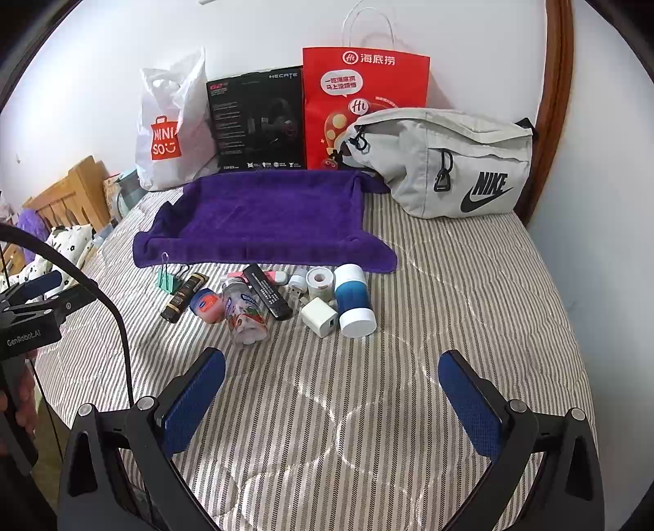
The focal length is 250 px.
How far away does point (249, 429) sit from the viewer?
0.192 meters

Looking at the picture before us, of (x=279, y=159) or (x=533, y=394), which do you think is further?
(x=279, y=159)

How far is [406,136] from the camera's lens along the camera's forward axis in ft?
1.042

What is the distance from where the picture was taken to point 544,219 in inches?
18.35

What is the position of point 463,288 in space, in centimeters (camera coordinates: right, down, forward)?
(17.1, 1.4, 29.8)

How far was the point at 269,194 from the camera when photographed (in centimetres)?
44.2

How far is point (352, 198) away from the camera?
1.299ft

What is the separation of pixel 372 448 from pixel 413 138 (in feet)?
1.253

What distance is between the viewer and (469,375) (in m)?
0.081

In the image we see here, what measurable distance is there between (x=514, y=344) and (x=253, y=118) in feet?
1.945

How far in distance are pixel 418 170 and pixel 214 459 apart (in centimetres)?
43.8

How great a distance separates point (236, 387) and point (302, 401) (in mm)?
67

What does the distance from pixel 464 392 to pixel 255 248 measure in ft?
0.942

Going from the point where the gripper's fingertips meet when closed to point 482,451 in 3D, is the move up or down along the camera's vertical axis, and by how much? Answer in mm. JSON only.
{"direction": "down", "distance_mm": 23}

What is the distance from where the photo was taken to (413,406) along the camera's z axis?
0.675 ft

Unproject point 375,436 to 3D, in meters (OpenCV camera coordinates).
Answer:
(0.039, 0.140, 0.190)

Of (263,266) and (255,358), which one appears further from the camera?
(263,266)

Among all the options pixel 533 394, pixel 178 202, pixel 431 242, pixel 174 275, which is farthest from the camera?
pixel 178 202

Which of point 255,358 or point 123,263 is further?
point 123,263

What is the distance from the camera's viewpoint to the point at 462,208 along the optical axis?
367mm

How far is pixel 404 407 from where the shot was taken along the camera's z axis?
20.6cm

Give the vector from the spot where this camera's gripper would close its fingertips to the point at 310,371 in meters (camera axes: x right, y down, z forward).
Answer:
(-0.022, 0.054, 0.102)

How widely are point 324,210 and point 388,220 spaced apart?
4.15 inches

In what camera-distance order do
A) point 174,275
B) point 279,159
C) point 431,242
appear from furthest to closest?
1. point 279,159
2. point 431,242
3. point 174,275

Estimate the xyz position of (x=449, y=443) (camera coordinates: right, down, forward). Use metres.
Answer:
(0.108, 0.153, 0.178)

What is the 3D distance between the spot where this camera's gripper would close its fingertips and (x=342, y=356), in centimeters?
12.1

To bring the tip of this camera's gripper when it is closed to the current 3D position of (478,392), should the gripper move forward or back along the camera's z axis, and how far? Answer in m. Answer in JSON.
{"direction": "back", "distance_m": 0.057}
